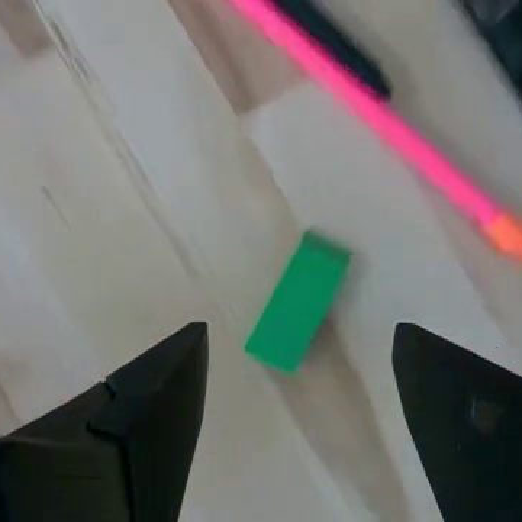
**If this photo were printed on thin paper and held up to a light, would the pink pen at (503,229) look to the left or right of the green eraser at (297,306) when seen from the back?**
left

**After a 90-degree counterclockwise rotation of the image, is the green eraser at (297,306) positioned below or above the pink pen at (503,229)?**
below

